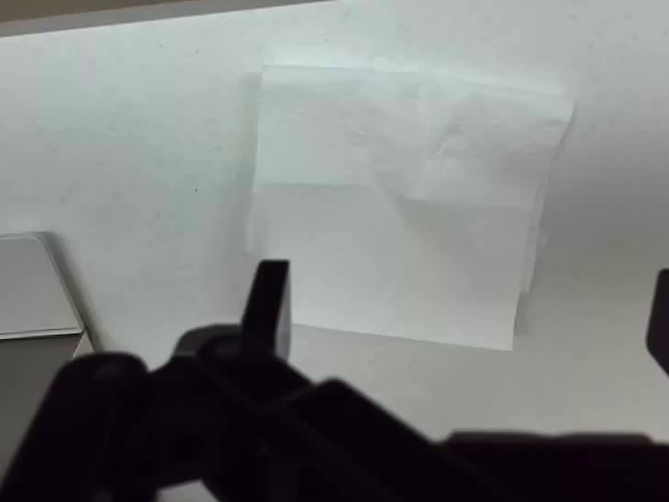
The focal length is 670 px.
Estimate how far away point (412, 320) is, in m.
0.56
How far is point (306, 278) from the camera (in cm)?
55.0
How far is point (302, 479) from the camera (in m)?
0.10
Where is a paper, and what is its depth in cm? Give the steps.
Location: (404, 157)
Opposite edges: (253, 186), (538, 221)
Span in the image = sqrt((538 - 253)**2 + (221 - 186)**2) = 287 px
Physical span ~ 22.0 cm
Depth = focal length * physical span / span in the image = 670 * 22.0 / 287 = 51.4 cm
